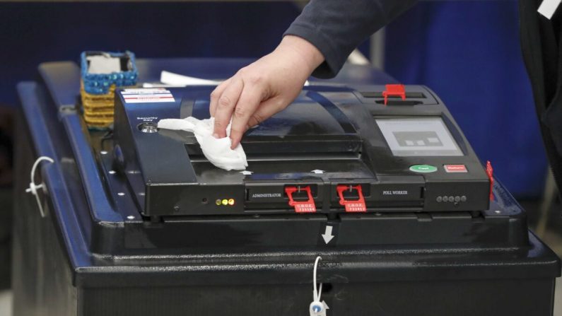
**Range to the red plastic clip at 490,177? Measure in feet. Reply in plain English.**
The scene depth at the red plastic clip at 490,177 is 6.2 feet.

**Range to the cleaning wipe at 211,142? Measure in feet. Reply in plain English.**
The scene depth at the cleaning wipe at 211,142 is 6.1 feet.

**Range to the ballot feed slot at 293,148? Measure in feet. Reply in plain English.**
The scene depth at the ballot feed slot at 293,148 is 6.2 feet.

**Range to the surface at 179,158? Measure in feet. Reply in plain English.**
The scene depth at the surface at 179,158 is 6.1 feet.

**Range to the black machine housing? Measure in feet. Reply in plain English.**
The scene depth at the black machine housing is 6.3 feet.

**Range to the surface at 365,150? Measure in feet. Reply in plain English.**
The scene depth at the surface at 365,150 is 6.3 feet.

